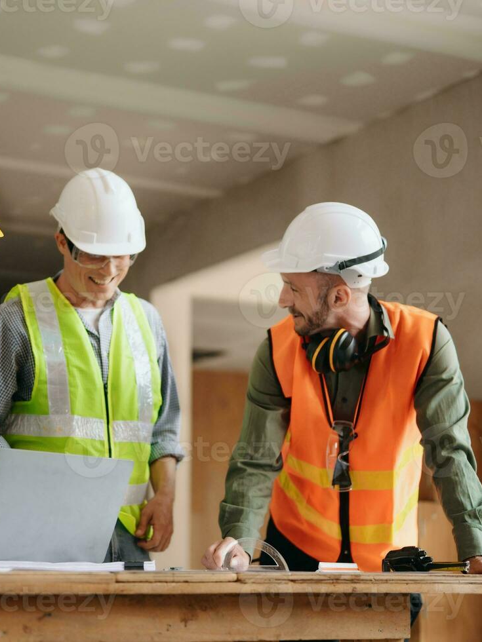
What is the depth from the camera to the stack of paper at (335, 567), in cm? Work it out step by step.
Edge pixels: (317, 568), (358, 568)
Physical size parallel to the image plane ≈ 8.1 cm
Size in pixels = 358 - 317 = 41 px
Focal length ≈ 980 px
Depth = focal length · physical size / size in pixels = 980 · 8.1 / 41 = 193.6 cm
